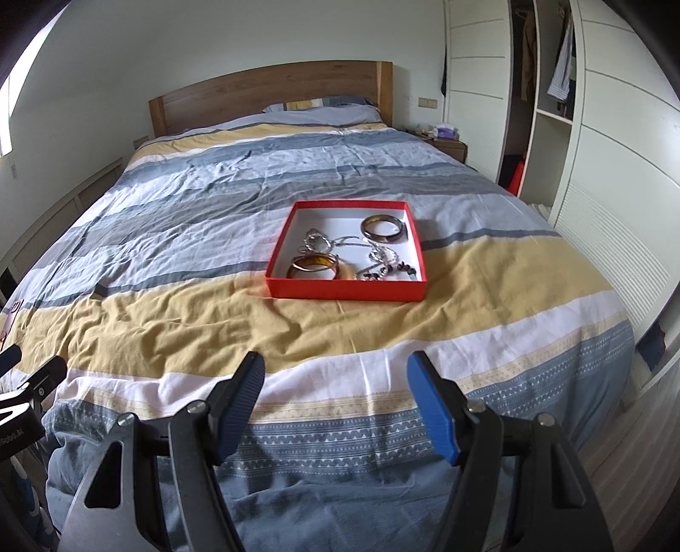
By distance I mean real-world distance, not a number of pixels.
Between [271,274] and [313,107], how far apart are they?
163.7cm

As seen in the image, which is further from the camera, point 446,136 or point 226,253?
point 446,136

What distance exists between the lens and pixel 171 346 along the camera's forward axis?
26.9 cm

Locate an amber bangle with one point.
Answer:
(313, 266)

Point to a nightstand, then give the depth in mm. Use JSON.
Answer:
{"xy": [446, 147], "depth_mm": 1547}

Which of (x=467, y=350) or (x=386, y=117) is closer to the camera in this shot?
(x=467, y=350)

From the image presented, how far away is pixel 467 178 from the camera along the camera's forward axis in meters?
0.660

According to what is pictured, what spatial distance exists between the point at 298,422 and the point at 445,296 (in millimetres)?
240

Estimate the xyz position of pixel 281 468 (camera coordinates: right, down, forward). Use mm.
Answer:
(-48, 163, 187)

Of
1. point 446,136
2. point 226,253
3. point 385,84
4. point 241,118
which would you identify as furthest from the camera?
point 446,136

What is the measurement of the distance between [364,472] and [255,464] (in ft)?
0.310

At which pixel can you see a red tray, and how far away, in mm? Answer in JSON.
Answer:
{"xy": [344, 293], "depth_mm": 326}

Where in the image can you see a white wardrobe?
(595, 149)

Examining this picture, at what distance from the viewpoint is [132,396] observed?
0.201 meters

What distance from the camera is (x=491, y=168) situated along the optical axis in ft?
4.436

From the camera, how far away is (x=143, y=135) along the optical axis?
1429 mm

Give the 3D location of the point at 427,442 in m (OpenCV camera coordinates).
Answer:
(0.079, 0.136, 0.186)

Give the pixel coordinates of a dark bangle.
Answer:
[383,228]

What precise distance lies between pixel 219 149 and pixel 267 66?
2.805 ft

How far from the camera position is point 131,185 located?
2.918 feet

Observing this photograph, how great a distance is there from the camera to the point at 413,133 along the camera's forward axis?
164.7 cm

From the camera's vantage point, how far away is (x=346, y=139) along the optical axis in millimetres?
1073
